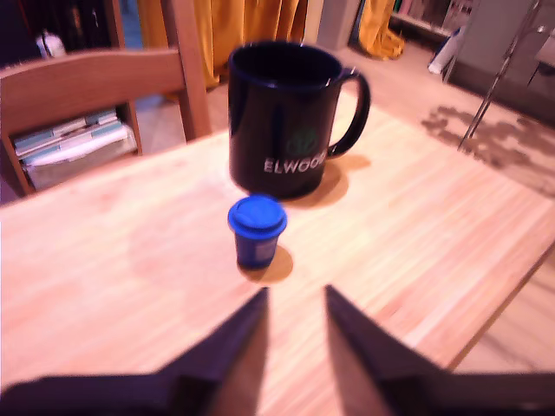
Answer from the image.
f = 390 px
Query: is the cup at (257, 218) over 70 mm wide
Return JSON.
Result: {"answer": false}
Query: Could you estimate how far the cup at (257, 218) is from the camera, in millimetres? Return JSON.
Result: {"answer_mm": 232}
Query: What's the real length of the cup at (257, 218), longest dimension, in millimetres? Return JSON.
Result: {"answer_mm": 47}
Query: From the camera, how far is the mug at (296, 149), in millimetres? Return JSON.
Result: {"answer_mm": 279}
